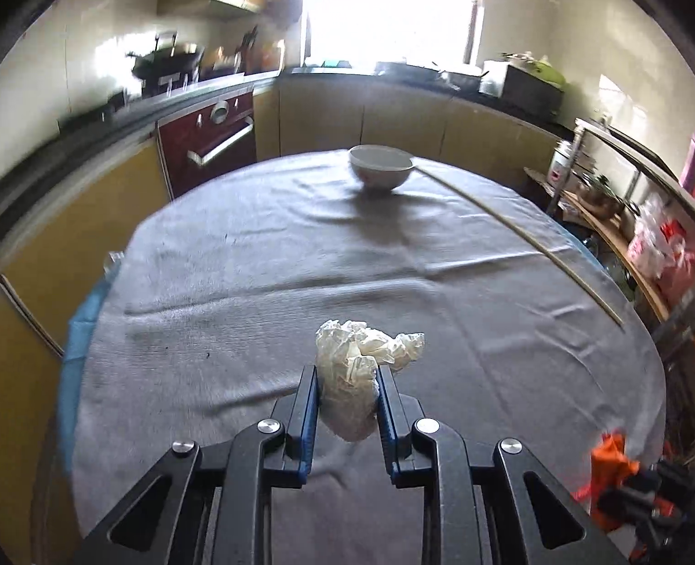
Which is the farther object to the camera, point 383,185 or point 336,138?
point 336,138

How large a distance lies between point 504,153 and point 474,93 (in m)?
0.405

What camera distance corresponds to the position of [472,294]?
301 mm

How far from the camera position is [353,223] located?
0.381m

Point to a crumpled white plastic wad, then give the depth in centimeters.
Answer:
(360, 367), 10.2 centimeters

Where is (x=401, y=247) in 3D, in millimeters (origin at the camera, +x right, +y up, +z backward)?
(68, 45, -350)

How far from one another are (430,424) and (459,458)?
0.67 inches

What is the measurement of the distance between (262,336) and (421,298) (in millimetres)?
165

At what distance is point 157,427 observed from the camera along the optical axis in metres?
0.165

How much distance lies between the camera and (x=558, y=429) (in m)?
0.184

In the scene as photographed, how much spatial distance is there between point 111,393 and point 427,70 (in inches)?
66.42

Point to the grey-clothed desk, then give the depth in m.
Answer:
(298, 243), 0.340 m

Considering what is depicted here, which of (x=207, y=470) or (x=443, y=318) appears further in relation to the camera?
(x=443, y=318)

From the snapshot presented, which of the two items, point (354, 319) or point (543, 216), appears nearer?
point (354, 319)

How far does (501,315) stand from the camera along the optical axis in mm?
283

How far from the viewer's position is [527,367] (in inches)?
9.25

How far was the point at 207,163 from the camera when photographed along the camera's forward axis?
655 millimetres

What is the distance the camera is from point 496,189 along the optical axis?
0.556 m

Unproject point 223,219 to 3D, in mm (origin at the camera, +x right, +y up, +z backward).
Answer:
(-179, 93, -372)
